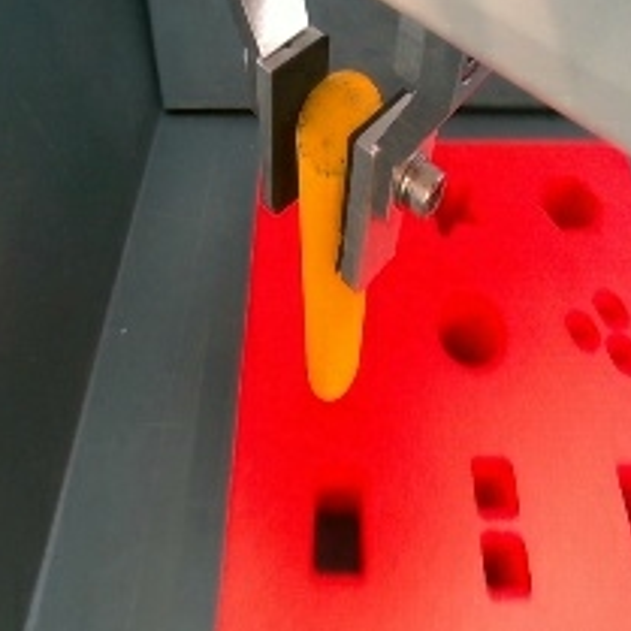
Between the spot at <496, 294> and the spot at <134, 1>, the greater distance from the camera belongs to the spot at <134, 1>.
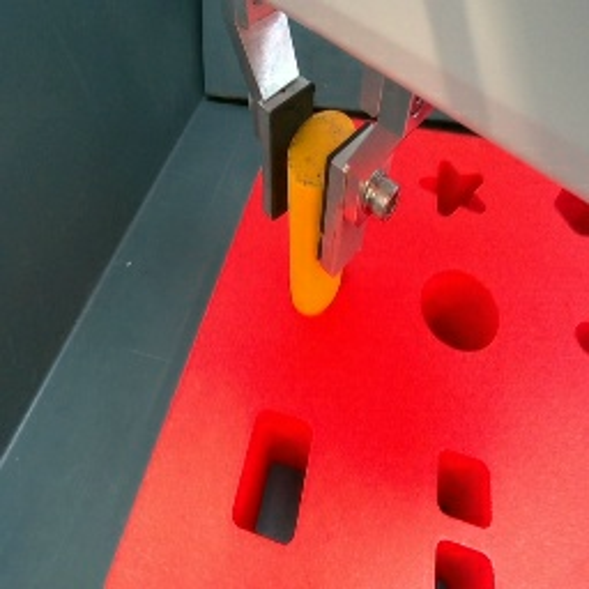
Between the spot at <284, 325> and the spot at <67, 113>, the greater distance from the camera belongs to the spot at <67, 113>.
